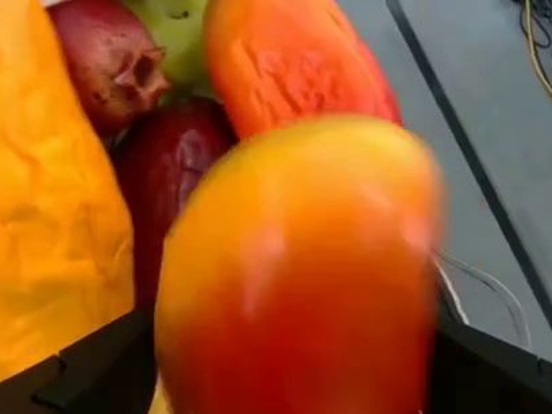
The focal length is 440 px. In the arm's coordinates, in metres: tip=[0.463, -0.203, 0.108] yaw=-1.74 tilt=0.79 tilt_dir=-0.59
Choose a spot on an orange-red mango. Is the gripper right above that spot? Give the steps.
Orange-red mango: pixel (301, 304)
Going straight down, the gripper lands at: (283, 319)
Gap right in the picture ≈ -0.012 m, ignoring height (the point only appears right of the landing spot because of the viewpoint)
Gap up in the picture ≈ -0.003 m
Picture right, in the arm's axes = (cos(yaw), sin(yaw)) = (cos(-1.74), sin(-1.74)) = (-0.168, -0.986)
Picture up, in the arm's axes = (-sin(yaw), cos(yaw)) = (0.986, -0.168)
Move = gap right × picture right + gap up × picture up = -0.012 × (-0.168, -0.986) + (-0.003) × (0.986, -0.168) = (-0.001, 0.012) m
New position = tip + move = (0.463, -0.203) + (-0.001, 0.012) = (0.462, -0.191) m
Distance to move = √((-0.001)² + 0.012²) = 0.012 m
Lined up (within 0.02 m)? 0.012 < 0.02, so yes
